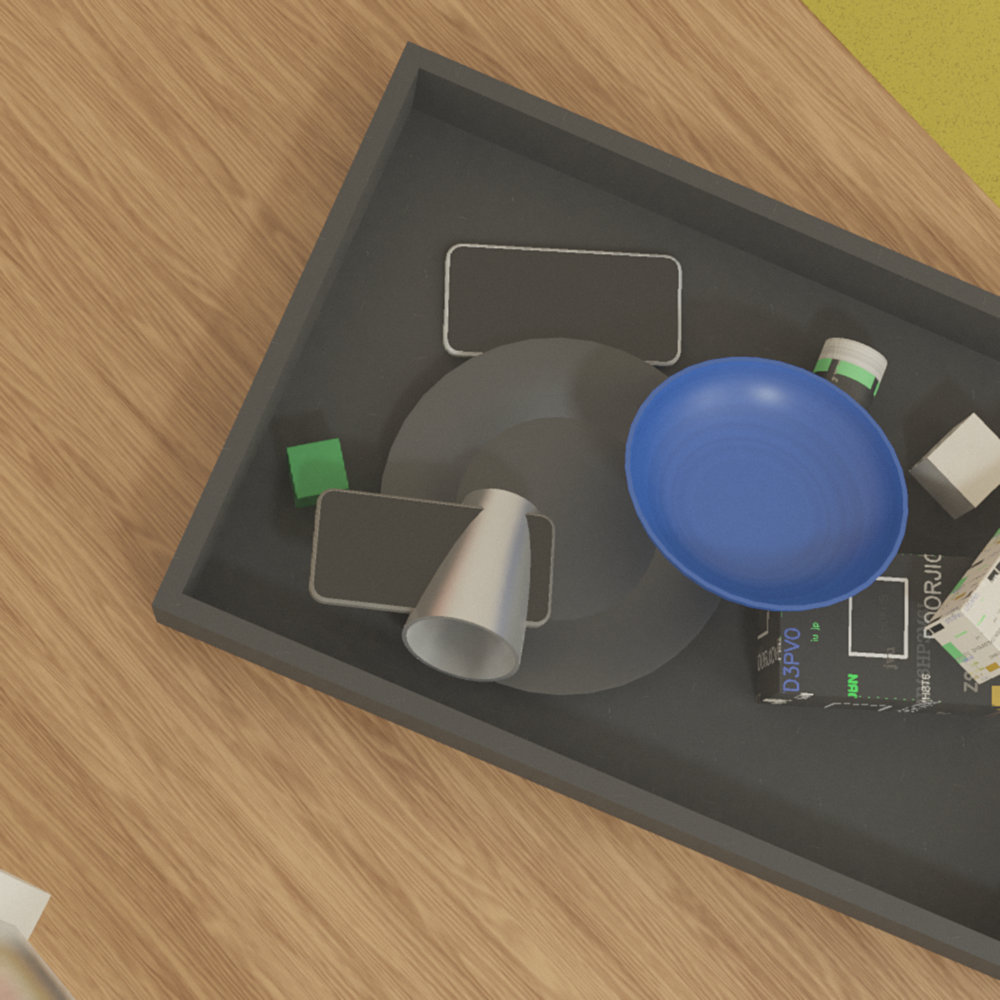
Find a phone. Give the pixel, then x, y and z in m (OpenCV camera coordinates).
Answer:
(404,550), at (-0.059, 0.031, 1.398)

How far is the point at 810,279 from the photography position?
1.530 meters

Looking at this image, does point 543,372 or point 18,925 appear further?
point 543,372

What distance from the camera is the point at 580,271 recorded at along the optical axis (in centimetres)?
150.6

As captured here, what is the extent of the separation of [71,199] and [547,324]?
32.5 centimetres

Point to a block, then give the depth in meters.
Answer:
[315, 470], 1.436 meters

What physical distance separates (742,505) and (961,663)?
16.8cm

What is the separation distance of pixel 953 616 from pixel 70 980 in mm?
585

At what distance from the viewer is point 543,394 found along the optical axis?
1487 millimetres

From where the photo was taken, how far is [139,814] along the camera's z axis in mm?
1420

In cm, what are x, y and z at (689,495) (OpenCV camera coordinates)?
(12.0, -0.3, 142.7)

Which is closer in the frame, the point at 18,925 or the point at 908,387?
the point at 18,925

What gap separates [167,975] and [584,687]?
316 millimetres

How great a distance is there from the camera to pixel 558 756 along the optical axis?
1.379 meters

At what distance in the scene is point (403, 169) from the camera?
151.6cm

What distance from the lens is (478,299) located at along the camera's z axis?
1.495 metres

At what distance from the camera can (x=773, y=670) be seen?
1427 mm

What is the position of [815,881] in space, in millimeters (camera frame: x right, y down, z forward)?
(193, 233, 1381)

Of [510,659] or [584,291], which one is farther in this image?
[584,291]
